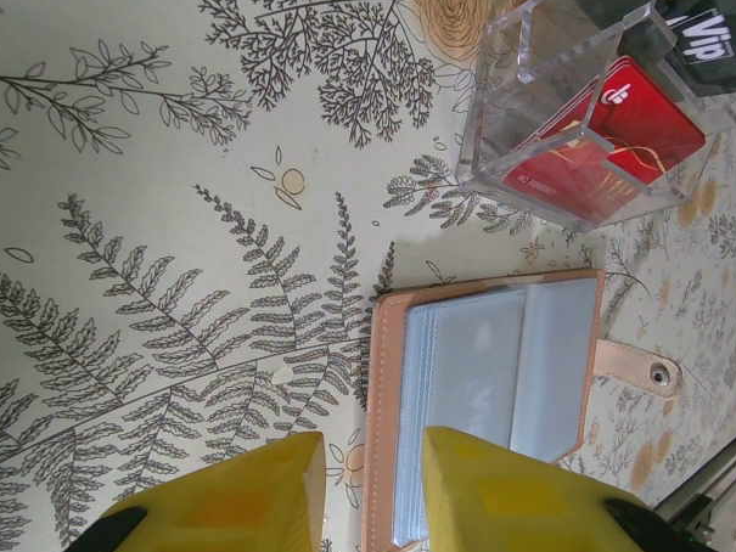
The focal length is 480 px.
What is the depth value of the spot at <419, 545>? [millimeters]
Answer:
201 millimeters
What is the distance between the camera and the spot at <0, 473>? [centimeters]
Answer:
10.3 centimeters
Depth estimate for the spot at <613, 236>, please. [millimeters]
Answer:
269 millimeters
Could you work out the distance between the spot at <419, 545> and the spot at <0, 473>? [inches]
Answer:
6.3 inches
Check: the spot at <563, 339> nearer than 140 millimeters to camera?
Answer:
no
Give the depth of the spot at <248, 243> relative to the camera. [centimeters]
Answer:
13.1 centimeters
